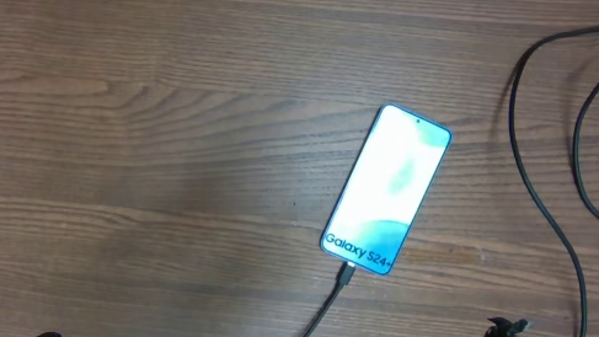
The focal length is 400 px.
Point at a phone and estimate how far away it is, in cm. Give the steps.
Pixel: (404, 150)
Edges: (352, 262), (419, 116)
Size in pixels = sqrt((419 - 352)**2 + (262 - 116)**2) = 161 px
Physical size ~ 15.7 cm
Distance from the camera = focal length * physical size / size in pixels = 400 * 15.7 / 161 = 39.0 cm
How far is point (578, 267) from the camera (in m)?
0.380
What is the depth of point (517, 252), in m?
0.404
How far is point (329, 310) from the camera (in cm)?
40.7
